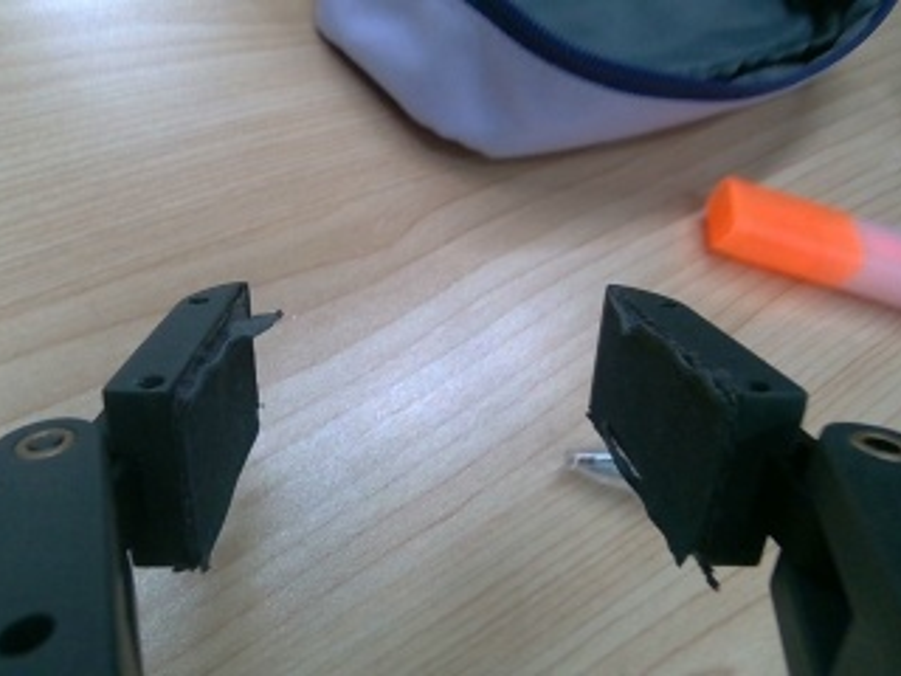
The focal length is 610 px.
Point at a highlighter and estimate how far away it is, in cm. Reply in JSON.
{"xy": [834, 252], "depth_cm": 17.5}
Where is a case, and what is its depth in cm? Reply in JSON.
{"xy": [578, 85], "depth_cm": 15.8}
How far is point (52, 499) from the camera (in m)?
0.060
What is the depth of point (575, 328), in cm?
16.1
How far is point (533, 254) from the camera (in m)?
0.172
